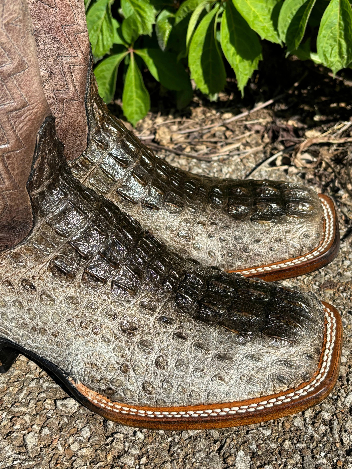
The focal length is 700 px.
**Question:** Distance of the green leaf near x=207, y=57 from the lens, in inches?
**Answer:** around 22.5 in

